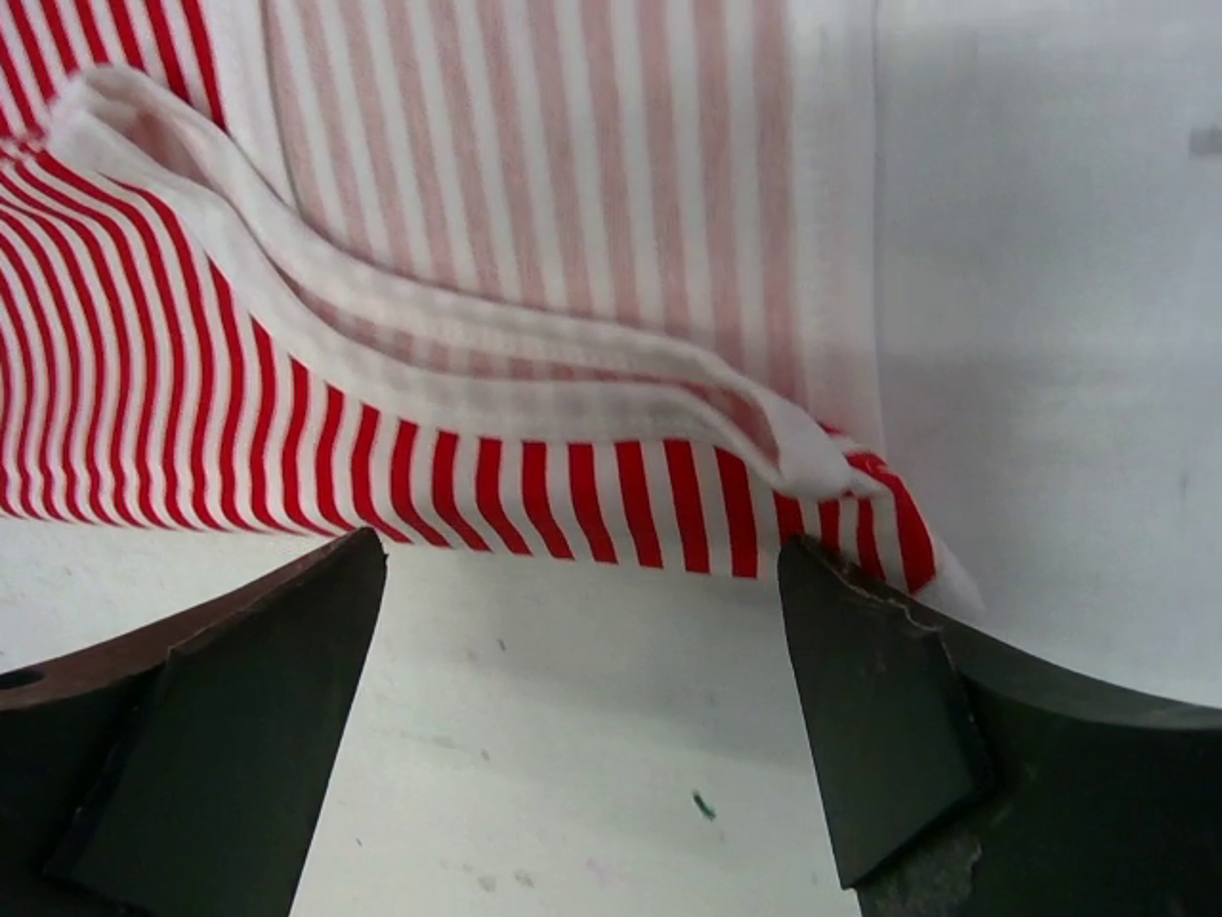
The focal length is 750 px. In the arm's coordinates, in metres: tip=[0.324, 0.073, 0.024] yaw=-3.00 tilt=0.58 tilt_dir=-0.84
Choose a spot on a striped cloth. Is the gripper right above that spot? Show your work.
Striped cloth: at (554, 157)
Spot straight below the gripper: (598, 530)
Offset right in the picture ≈ -0.009 m
Offset up in the picture ≈ 0.072 m
Picture right, in the arm's axes = (cos(yaw), sin(yaw)) = (cos(-3.00), sin(-3.00)) = (-0.990, -0.141)
Picture up, in the arm's axes = (-sin(yaw), cos(yaw)) = (0.141, -0.990)
Move = offset right × picture right + offset up × picture up = -0.009 × (-0.990, -0.141) + 0.072 × (0.141, -0.990) = (0.019, -0.070) m
Goal = tip + move = (0.324, 0.073) + (0.019, -0.070) = (0.343, 0.003) m
Distance to move = √(0.019² + (-0.070)²) = 0.073 m
Lined up (within 0.02 m)? 0.073 ≥ 0.02, so no
